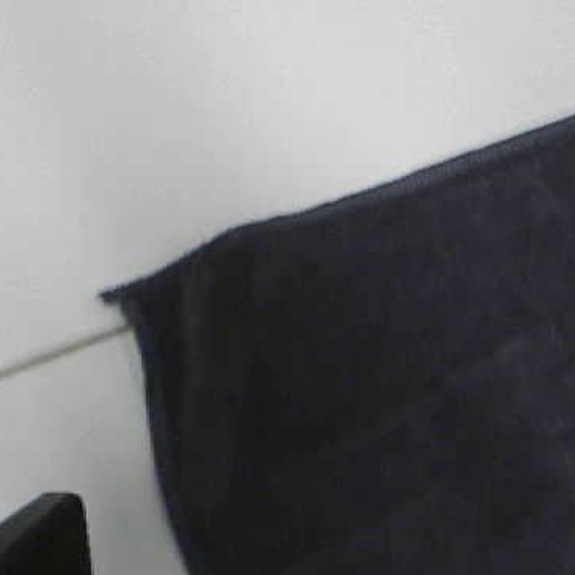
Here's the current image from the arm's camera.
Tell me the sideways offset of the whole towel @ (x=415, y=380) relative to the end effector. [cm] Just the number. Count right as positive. +2.3
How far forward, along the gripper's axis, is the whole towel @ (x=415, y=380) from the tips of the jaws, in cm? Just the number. 13.1
